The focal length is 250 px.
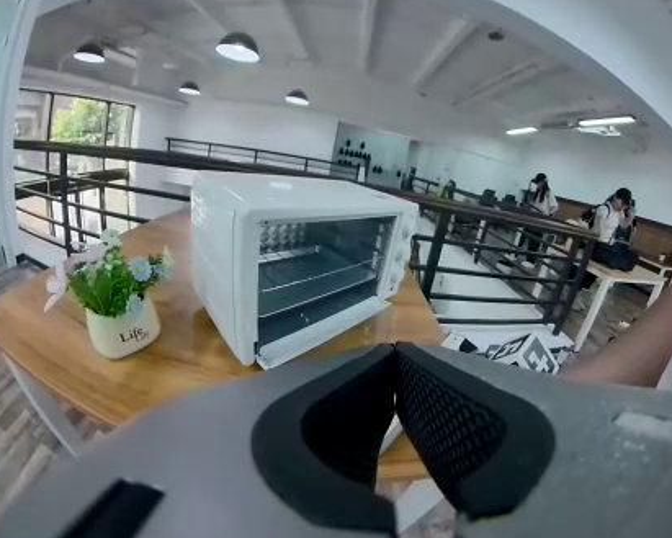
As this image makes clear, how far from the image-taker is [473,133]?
485.3 centimetres

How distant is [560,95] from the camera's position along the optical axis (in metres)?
2.60

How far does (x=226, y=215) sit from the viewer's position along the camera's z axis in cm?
32.9

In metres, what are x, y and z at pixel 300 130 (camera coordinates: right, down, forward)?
(-1.004, -3.317, 5.471)

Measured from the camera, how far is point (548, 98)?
2888 millimetres

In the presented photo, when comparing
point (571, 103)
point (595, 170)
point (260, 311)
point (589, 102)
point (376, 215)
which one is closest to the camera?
point (260, 311)

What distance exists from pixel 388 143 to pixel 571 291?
17.153 feet

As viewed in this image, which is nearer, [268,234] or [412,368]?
[412,368]

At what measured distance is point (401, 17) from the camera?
2.44 m

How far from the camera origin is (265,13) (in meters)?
2.92

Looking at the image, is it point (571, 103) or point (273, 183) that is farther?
point (571, 103)

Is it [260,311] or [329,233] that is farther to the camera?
[329,233]

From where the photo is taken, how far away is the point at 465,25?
6.723ft

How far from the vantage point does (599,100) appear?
81.68 inches

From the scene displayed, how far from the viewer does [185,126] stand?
17.645 ft

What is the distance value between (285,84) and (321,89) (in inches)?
33.32

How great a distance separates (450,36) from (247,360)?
467.1 centimetres

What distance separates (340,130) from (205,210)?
19.499ft

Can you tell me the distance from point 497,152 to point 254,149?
6.32 metres

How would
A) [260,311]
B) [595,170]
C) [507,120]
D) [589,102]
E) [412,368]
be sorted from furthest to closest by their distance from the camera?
1. [507,120]
2. [595,170]
3. [589,102]
4. [260,311]
5. [412,368]

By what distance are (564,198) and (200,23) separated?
860.1 centimetres

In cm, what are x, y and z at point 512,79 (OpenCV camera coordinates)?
(307.7, -337.3, 282.4)

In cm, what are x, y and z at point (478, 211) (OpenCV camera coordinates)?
(77.4, -29.7, 117.2)
